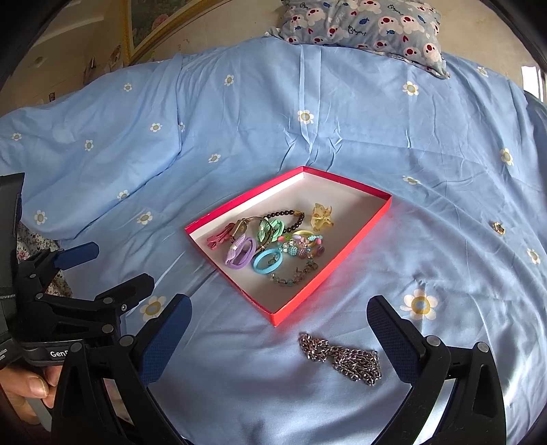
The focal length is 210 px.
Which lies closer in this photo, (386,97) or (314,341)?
(314,341)

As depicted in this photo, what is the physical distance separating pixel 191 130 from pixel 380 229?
2.514 feet

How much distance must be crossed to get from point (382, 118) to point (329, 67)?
217 mm

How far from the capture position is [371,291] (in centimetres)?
21.5

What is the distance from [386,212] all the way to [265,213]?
0.691 feet

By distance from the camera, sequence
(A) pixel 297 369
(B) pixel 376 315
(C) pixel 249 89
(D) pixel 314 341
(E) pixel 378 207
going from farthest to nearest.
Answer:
(C) pixel 249 89
(E) pixel 378 207
(D) pixel 314 341
(A) pixel 297 369
(B) pixel 376 315

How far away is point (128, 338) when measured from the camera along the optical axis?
2.39 inches

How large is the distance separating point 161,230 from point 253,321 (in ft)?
0.888

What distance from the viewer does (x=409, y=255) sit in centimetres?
24.5

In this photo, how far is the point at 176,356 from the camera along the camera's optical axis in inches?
6.95

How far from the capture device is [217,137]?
0.656 meters

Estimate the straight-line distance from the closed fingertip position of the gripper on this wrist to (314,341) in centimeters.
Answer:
8.8

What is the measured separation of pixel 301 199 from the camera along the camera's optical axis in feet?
1.260

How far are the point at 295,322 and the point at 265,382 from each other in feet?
0.228

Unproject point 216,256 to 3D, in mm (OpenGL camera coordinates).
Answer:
(-88, -30, -291)

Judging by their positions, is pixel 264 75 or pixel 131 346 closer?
pixel 131 346

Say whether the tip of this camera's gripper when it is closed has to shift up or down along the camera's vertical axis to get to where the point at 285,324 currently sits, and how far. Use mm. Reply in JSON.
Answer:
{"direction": "down", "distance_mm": 54}

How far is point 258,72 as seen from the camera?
1.674 feet

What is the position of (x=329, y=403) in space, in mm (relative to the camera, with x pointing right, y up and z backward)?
(42, -137, -127)

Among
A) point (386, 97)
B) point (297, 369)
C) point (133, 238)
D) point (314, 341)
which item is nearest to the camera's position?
point (297, 369)

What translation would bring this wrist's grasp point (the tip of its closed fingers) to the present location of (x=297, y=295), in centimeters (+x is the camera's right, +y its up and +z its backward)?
(1.8, -2.2, -7.1)

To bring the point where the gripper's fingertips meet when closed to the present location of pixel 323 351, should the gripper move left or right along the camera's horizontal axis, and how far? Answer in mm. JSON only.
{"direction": "right", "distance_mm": 41}

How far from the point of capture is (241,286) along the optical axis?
248mm

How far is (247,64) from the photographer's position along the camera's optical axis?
0.517 m

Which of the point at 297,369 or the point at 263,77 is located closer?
the point at 297,369

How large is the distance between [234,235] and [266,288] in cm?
9.6

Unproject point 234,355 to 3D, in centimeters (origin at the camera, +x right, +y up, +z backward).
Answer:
(-4.2, -11.6, -17.7)
